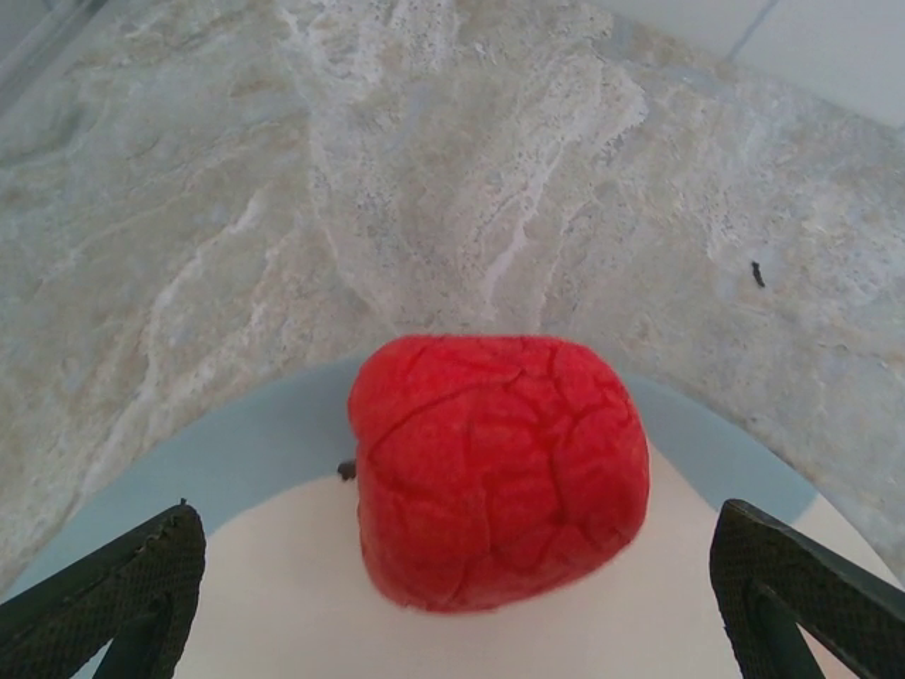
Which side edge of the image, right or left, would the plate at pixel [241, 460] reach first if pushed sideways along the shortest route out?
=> left
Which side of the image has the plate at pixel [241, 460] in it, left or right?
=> left
